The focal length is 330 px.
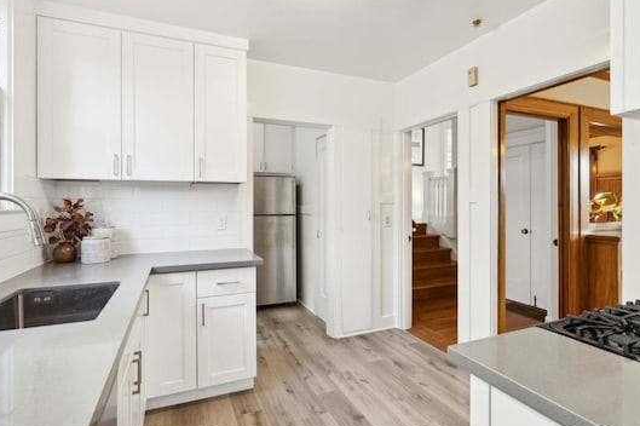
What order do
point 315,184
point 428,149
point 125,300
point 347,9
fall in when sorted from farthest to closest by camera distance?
1. point 428,149
2. point 315,184
3. point 347,9
4. point 125,300

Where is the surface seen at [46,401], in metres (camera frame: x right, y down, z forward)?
(-0.52, 0.36, 0.62)

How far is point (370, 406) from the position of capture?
213cm

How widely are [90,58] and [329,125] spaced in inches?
73.6

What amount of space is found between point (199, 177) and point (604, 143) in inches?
206

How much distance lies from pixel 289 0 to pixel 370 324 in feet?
9.24

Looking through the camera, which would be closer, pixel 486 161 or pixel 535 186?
pixel 486 161

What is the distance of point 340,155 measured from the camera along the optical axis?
10.3 feet

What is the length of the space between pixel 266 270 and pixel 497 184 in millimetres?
2690

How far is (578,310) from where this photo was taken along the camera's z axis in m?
3.13

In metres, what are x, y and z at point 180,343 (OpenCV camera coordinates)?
(-0.86, 0.81, 2.05)

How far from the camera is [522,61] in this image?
2.14 metres

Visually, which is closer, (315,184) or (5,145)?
(5,145)

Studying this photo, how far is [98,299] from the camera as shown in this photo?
1576mm

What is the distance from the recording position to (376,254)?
3.32 metres

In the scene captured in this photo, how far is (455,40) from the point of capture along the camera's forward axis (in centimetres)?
247

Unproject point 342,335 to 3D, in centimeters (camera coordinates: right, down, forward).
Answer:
(22, 117, 318)

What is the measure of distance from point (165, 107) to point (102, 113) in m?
0.38

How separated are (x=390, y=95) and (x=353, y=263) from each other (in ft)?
5.74

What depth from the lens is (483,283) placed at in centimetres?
242

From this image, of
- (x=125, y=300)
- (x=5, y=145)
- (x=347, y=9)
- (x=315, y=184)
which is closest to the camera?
(x=125, y=300)

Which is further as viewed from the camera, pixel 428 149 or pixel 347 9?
pixel 428 149

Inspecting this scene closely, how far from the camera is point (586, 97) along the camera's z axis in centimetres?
305
